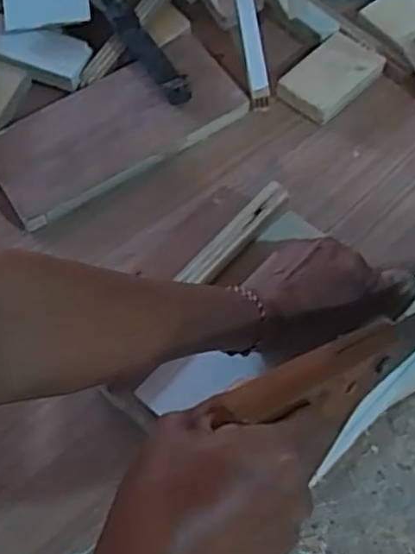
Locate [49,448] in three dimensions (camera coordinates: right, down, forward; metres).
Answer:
(-0.111, 0.120, 0.471)

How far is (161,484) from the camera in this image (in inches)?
10.28

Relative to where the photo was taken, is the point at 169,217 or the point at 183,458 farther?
the point at 169,217

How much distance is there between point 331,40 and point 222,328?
1.091ft

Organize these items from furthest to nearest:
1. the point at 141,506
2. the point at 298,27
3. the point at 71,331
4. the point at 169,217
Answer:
the point at 298,27, the point at 169,217, the point at 71,331, the point at 141,506

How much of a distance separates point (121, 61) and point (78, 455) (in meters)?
0.342

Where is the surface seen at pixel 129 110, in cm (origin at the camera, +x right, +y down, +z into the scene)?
(-6.6, -14.0, 58.4)

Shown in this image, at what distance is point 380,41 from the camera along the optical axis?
2.027 feet

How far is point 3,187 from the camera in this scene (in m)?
0.537

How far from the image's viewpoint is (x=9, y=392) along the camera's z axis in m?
0.298

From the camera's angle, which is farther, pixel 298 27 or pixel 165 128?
pixel 298 27

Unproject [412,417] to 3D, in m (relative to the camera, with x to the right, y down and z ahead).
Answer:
(0.358, 0.249, 1.248)

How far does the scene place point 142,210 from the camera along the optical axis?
558 millimetres

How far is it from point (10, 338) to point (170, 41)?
15.69 inches

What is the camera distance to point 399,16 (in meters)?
0.636

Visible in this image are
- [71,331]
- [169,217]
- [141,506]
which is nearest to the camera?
[141,506]

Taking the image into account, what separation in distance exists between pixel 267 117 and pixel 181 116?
74 mm

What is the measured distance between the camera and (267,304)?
43.7cm

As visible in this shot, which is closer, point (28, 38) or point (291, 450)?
point (291, 450)

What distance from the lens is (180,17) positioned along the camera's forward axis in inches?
24.90

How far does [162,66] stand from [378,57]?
0.182 metres

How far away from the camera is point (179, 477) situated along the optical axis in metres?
0.263

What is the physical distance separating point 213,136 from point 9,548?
1.178 feet
